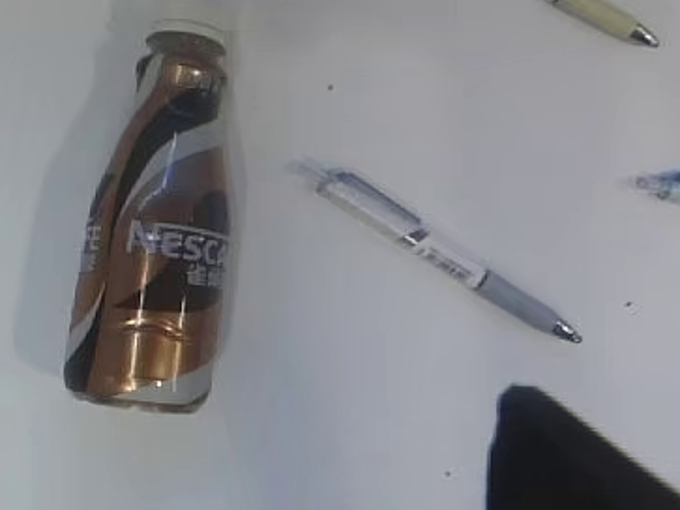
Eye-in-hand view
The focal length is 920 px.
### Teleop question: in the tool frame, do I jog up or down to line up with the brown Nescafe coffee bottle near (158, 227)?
down

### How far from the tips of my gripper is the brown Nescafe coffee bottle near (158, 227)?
22.2 cm

